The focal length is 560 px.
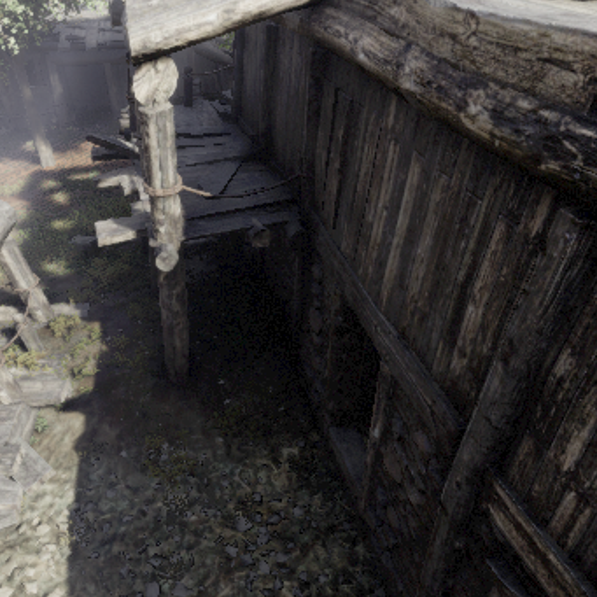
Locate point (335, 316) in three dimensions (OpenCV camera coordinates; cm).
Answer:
(46, 27, 744)

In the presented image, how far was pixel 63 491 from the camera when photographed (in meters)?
8.31

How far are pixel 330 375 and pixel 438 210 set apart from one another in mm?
3476

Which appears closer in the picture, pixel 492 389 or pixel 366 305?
pixel 492 389

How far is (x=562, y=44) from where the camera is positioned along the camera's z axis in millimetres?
3587

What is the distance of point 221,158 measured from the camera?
10.4m

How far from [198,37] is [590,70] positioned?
463cm

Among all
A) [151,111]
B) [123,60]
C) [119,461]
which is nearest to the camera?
[151,111]

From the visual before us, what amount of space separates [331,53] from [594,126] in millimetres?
4246

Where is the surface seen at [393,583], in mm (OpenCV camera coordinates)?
(1137, 3484, 6575)

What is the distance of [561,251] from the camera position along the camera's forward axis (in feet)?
11.6

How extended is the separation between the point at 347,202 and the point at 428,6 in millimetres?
2374

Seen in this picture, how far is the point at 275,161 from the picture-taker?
990 centimetres

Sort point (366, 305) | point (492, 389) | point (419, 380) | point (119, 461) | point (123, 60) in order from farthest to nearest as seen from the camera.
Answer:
1. point (123, 60)
2. point (119, 461)
3. point (366, 305)
4. point (419, 380)
5. point (492, 389)

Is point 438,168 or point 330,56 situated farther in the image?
point 330,56

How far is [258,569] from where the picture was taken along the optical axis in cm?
753

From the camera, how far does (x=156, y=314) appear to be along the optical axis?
10.7m

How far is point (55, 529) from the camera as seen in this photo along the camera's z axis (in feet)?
25.8

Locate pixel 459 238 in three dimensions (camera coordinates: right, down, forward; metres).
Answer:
(1.29, -0.45, 4.75)

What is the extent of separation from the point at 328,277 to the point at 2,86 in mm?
21885

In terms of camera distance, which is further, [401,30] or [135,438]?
[135,438]

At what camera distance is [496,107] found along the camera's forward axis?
4.08 m

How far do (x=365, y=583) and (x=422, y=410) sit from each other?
3581mm
